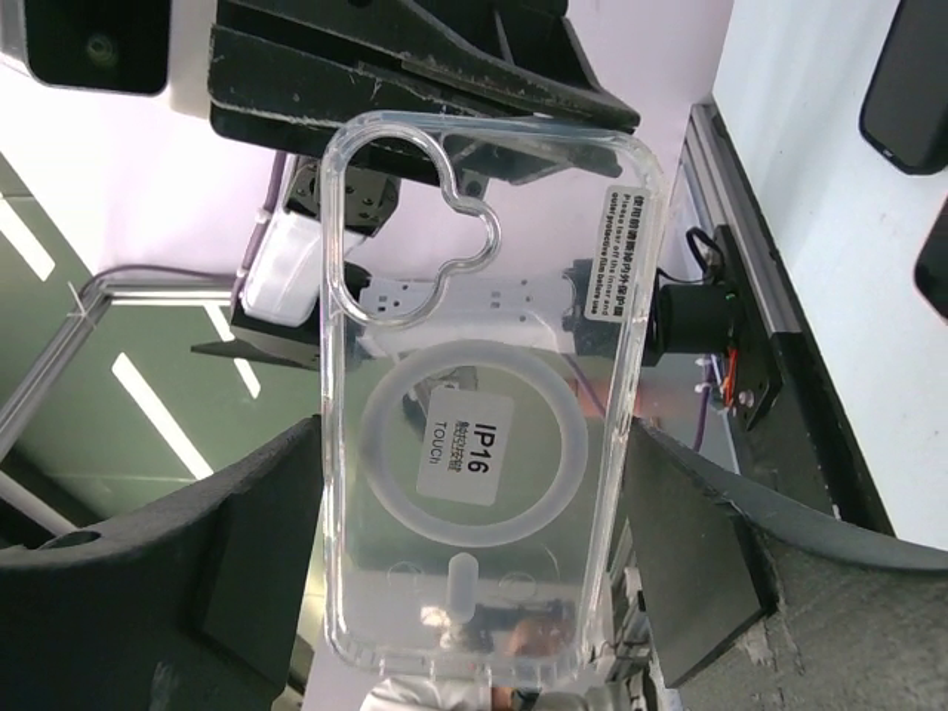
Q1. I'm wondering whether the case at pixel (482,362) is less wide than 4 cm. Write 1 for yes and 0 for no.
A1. 0

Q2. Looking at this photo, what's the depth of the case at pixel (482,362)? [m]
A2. Close to 0.140 m.

